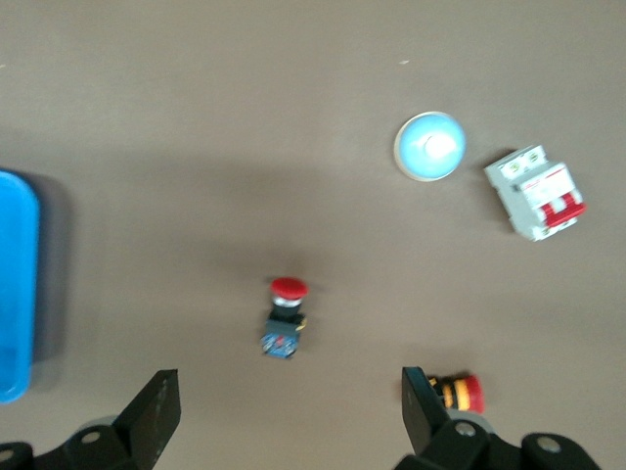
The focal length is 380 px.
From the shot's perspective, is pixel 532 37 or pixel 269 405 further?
pixel 269 405

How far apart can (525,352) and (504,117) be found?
244 mm

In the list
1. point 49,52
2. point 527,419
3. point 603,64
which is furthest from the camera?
point 527,419

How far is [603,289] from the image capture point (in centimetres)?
37.9

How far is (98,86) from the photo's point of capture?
37.9cm

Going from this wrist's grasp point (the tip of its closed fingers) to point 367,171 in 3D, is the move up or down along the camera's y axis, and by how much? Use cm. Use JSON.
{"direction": "up", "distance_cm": 12.4}

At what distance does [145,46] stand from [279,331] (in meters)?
0.312

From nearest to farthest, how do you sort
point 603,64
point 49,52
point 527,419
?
point 603,64
point 49,52
point 527,419

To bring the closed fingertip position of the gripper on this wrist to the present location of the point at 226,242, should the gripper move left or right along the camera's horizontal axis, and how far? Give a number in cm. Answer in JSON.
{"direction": "left", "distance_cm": 8.3}

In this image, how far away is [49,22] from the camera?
371 millimetres

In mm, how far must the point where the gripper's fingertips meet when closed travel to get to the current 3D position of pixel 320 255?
235

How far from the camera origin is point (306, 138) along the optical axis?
373mm

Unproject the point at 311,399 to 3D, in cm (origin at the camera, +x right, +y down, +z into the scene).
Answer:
(-0.4, 18.4, 42.8)

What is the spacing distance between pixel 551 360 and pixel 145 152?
478mm

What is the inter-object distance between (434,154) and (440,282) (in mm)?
136

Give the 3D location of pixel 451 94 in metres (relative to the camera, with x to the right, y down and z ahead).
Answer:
(0.129, -0.134, 0.356)

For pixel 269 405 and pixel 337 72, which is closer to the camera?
pixel 337 72

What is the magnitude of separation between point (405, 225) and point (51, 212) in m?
0.380

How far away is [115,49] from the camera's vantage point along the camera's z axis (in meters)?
0.371

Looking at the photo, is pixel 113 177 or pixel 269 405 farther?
pixel 269 405

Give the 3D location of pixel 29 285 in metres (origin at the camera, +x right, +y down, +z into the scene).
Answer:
(-0.300, 0.051, 0.394)

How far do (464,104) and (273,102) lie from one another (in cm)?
18.2

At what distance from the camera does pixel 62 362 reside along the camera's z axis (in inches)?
17.52

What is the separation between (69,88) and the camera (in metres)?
0.382

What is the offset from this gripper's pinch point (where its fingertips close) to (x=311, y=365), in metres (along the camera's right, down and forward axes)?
(0.007, 0.084, 0.256)

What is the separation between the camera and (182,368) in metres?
0.433

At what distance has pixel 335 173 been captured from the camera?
1.239 ft
